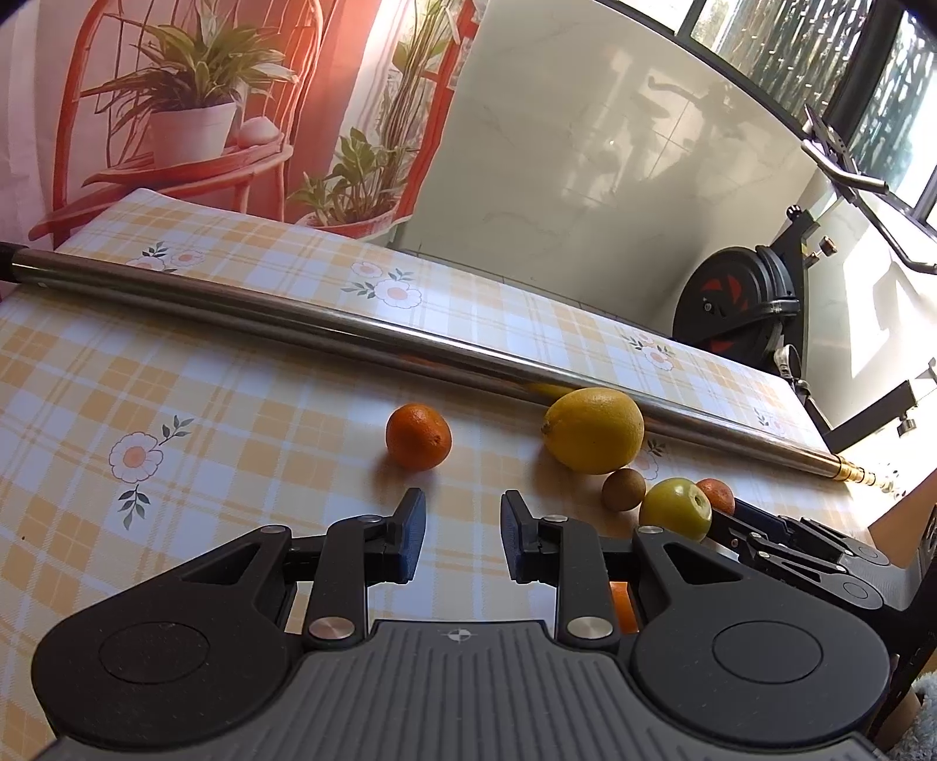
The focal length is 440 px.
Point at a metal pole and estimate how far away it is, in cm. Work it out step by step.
Location: (278, 318)
Opposite edges: (437, 378), (446, 337)
Size in the image = sqrt((446 - 437)**2 + (378 - 337)**2) = 42 px
Actual size ~ 2.6 cm
Depth = focal length * actual size / size in the image = 440 * 2.6 / 42 = 27.2 cm
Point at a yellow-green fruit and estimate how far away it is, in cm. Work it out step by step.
Location: (593, 429)
Opposite edges: (592, 388), (592, 473)
Size in the image = 473 - 388 = 85 px
Actual size ~ 5.1 cm
Depth = focal length * actual size / size in the image = 440 * 5.1 / 85 = 26.4 cm
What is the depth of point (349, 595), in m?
0.07
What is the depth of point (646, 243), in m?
1.35
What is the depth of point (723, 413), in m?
0.39
